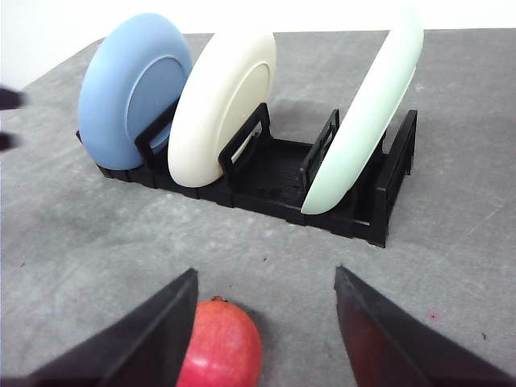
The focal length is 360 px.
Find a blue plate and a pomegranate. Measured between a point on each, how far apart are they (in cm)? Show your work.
Blue plate: at (140, 66), depth ~ 39.2 cm
Pomegranate: at (222, 358), depth ~ 24.1 cm
Difference in the image plane ~ 26.6 cm
Depth difference = 39.2 - 24.1 = 15.1 cm
Straight-line distance = sqrt(difference in the image plane**2 + depth difference**2) = sqrt(26.6**2 + 15.1**2) = 30.6 cm
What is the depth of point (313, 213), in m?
0.320
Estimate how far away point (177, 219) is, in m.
0.435
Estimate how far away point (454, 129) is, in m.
0.444
